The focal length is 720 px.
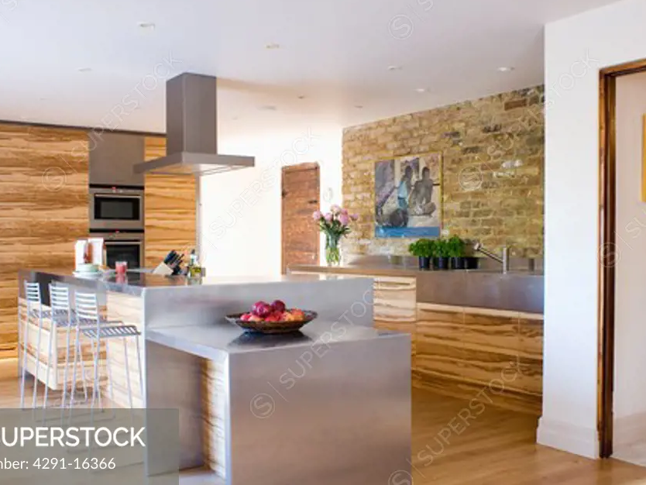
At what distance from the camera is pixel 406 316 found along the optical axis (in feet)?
20.3

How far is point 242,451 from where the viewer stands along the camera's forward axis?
9.93 feet

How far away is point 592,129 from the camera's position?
4.17m

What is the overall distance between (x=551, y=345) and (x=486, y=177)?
239cm

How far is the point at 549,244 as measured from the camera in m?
4.43

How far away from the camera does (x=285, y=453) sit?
10.3 ft

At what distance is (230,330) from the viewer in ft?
12.2

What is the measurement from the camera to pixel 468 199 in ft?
21.9

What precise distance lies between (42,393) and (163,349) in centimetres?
253

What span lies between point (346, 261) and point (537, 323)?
132 inches

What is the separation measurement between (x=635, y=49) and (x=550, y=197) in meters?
0.98

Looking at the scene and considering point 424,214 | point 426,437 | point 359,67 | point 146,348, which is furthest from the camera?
point 424,214

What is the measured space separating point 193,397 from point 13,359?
168 inches

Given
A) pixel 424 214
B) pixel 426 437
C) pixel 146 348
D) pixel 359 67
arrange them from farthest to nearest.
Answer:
pixel 424 214 → pixel 359 67 → pixel 426 437 → pixel 146 348

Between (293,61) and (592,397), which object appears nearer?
(592,397)

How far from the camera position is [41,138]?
7815 mm

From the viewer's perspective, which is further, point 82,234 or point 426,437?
point 82,234

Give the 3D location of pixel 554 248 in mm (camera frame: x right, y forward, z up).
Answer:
(1414, 4389, -36)

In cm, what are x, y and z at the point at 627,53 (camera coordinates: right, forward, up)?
(168, 397, 104)

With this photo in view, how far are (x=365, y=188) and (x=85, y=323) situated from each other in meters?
3.98

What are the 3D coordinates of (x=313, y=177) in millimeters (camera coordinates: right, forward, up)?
(-129, 9563, 872)

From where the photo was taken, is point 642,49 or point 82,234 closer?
point 642,49

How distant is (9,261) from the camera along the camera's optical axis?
760 cm
